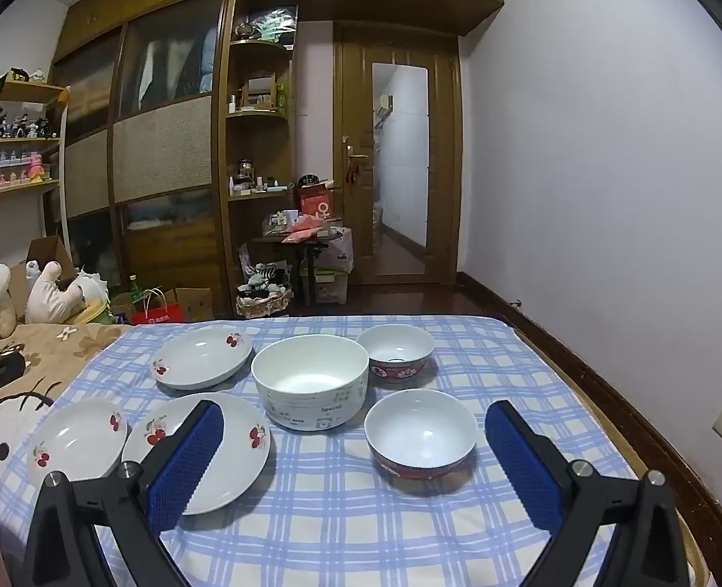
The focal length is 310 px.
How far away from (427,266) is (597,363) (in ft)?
4.88

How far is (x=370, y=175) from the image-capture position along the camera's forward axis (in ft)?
6.64

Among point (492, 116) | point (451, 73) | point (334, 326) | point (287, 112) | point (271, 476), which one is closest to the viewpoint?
point (271, 476)

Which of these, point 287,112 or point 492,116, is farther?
point 492,116

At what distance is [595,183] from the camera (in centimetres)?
94.0

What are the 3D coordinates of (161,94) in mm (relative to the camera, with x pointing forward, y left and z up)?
(1156, 1065, 1102)

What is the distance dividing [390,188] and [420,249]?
0.52 m

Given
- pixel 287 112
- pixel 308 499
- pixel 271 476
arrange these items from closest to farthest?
1. pixel 308 499
2. pixel 271 476
3. pixel 287 112

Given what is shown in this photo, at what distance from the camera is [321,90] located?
5.832ft

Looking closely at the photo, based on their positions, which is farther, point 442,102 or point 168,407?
point 442,102

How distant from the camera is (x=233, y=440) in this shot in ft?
1.05

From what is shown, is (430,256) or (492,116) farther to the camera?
(430,256)

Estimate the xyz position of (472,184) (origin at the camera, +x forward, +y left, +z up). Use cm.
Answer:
(207.3, -81.0, 80.4)

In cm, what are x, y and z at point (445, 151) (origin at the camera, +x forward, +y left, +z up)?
(202.0, -60.9, 103.6)

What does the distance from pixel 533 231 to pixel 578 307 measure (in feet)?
1.62

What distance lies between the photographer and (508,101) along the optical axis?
4.689ft

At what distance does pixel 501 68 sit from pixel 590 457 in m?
2.05

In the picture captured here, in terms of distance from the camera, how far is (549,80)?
3.399 feet

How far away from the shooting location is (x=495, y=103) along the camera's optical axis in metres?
1.57

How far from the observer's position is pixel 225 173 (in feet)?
4.41

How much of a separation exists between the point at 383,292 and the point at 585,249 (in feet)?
4.61

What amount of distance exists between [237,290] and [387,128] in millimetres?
1479

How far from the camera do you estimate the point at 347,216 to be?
2.10 meters
